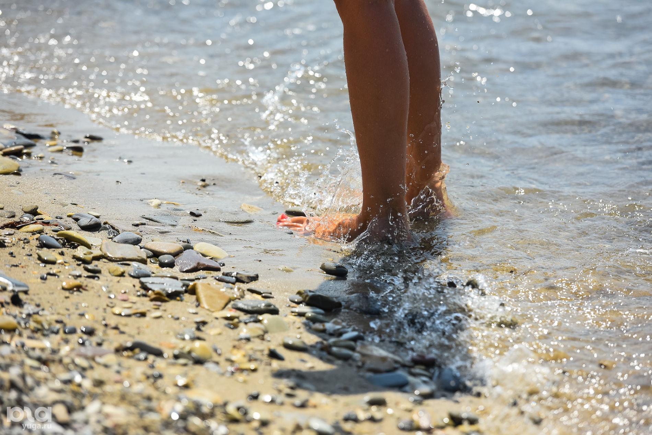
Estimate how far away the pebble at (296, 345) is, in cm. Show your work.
Edge pixels: (282, 342), (307, 346)
True span ≈ 4.0 cm
Span in pixels = √((307 - 282)² + (346 - 342)²) = 25 px
Focal length ≈ 2340 px
Depth = focal length × true span / span in pixels = 2340 × 4.0 / 25 = 374.4 cm
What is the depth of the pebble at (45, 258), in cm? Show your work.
Edge pixels: (36, 254), (56, 260)
True span ≈ 3.4 cm
Span in pixels = √((56 - 36)² + (260 - 254)²) = 21 px
Depth = focal length × true span / span in pixels = 2340 × 3.4 / 21 = 378.9 cm
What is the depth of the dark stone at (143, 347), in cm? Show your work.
Edge pixels: (124, 345), (163, 353)
True span ≈ 6.1 cm
Span in pixels = √((163 - 124)² + (353 - 345)²) = 40 px
Depth = focal length × true span / span in pixels = 2340 × 6.1 / 40 = 356.9 cm
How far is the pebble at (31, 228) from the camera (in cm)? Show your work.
Edge pixels: (19, 229), (43, 228)
True span ≈ 4.0 cm
Span in pixels = √((43 - 19)² + (229 - 228)²) = 24 px
Depth = focal length × true span / span in pixels = 2340 × 4.0 / 24 = 390.0 cm
